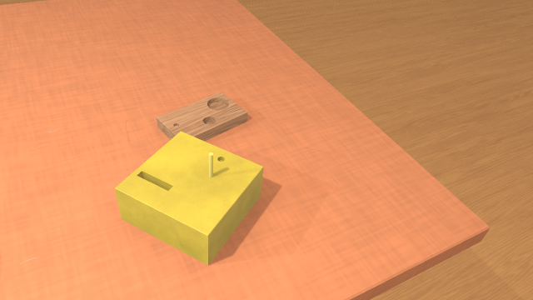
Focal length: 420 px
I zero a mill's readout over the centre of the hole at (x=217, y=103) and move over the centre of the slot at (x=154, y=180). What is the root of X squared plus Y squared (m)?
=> 0.19
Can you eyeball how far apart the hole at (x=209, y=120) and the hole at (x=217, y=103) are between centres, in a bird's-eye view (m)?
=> 0.04
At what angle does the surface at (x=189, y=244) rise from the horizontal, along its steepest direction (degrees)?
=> 90
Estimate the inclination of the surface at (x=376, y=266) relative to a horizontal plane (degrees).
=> 0
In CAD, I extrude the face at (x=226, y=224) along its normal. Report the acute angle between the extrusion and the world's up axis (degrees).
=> 90
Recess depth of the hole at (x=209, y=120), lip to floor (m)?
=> 0.01
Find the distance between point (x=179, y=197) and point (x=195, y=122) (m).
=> 0.16
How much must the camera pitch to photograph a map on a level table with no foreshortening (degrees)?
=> 49
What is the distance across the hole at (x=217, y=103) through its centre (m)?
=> 0.03
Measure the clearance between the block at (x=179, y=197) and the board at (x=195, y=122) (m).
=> 0.02
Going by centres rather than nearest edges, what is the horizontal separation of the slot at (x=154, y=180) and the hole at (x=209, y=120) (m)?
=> 0.15
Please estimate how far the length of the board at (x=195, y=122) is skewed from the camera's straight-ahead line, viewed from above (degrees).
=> 44
